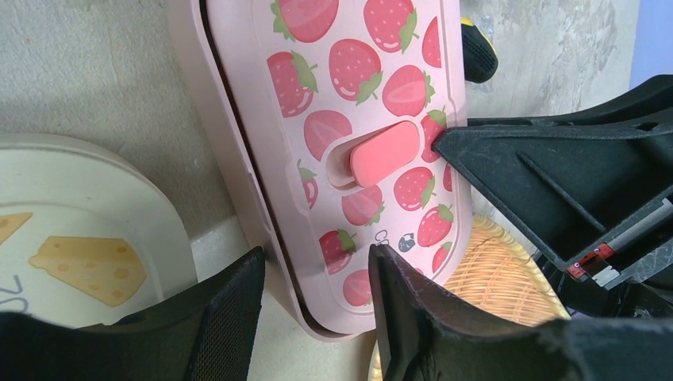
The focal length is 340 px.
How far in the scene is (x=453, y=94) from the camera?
0.155 metres

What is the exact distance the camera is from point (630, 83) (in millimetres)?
502

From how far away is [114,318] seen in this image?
9.7 centimetres

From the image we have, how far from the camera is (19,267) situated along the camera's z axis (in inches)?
3.20

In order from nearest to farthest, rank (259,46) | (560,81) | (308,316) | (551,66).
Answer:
(259,46) < (308,316) < (551,66) < (560,81)

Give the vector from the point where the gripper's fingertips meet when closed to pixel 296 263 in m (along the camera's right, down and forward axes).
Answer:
(-0.011, 0.004, -0.007)

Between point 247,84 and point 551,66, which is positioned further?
point 551,66

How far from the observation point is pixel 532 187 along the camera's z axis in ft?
0.507

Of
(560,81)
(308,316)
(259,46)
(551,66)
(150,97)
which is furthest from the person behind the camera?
(560,81)

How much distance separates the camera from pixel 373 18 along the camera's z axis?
125 millimetres

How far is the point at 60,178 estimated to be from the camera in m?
0.083

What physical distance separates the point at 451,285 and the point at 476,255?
0.110 ft

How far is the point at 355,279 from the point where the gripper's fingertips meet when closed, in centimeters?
2.4

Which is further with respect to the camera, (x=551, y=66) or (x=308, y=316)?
(x=551, y=66)

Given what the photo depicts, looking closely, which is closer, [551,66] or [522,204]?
[522,204]

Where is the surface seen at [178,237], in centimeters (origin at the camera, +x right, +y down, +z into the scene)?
(-5.1, 1.4, 10.5)

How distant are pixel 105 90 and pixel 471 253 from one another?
0.879 ft

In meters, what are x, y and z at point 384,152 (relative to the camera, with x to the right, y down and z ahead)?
(0.018, -0.017, 0.145)

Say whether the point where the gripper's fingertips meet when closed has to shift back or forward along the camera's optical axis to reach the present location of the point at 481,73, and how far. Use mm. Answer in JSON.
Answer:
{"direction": "forward", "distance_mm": 72}

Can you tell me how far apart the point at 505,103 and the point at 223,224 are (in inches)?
10.13

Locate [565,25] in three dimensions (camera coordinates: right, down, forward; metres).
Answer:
(0.219, -0.164, 0.329)

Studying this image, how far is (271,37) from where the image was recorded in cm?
11.0

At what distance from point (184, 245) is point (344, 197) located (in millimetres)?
64

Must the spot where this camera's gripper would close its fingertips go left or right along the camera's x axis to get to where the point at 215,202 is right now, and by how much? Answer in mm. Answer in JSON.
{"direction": "left", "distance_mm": 51}

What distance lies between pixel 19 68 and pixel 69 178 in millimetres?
57

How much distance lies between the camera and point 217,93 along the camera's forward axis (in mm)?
113

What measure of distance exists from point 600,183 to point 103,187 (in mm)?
187
